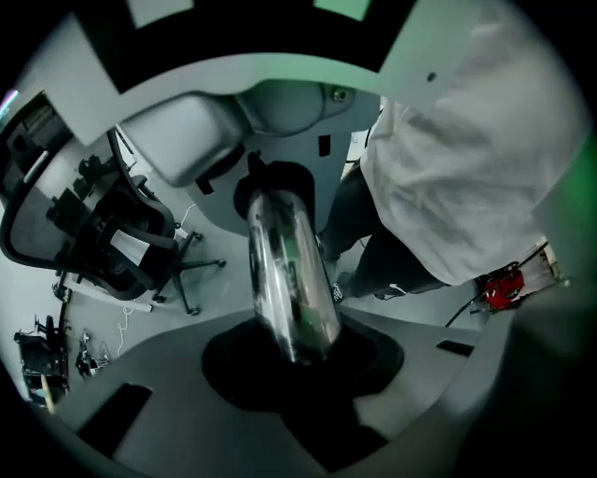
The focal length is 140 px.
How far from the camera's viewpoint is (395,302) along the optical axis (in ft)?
2.745

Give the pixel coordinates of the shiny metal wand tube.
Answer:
[289, 279]

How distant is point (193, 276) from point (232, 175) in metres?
1.214

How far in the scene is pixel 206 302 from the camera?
0.847 m

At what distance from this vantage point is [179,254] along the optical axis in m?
0.871

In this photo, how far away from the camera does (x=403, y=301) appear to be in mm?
834

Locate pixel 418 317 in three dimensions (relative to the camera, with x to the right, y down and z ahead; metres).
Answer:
(0.860, 0.596, 0.761)

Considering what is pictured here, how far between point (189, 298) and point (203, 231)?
0.598m

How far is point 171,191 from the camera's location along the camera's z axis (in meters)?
1.499

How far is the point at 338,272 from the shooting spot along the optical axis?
0.962 m

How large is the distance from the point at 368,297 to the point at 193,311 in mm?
1205

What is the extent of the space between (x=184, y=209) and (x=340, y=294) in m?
1.754

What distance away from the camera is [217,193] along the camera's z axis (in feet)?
0.311

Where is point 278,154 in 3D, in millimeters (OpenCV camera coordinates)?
(-15, -56, 89)

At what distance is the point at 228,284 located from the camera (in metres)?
0.919
